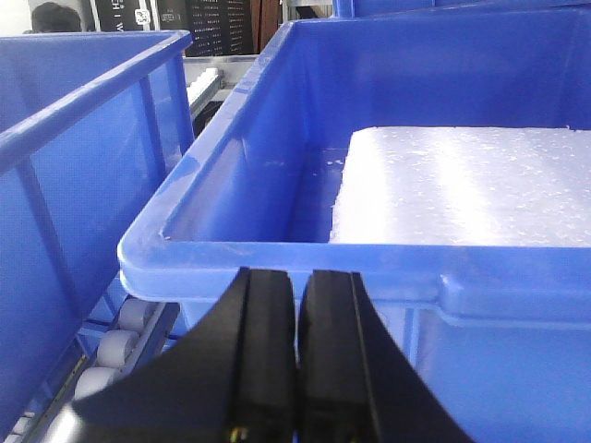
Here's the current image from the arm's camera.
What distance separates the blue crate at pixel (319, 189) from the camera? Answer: 52.4 cm.
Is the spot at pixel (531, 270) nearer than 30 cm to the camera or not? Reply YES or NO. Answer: YES.
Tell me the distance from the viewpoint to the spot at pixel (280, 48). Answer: 44.8 cm.
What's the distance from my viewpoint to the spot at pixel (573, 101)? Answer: 53.4 cm.
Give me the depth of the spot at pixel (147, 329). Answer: 37.5 cm.
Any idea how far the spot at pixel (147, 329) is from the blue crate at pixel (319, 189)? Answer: 24.4 cm.
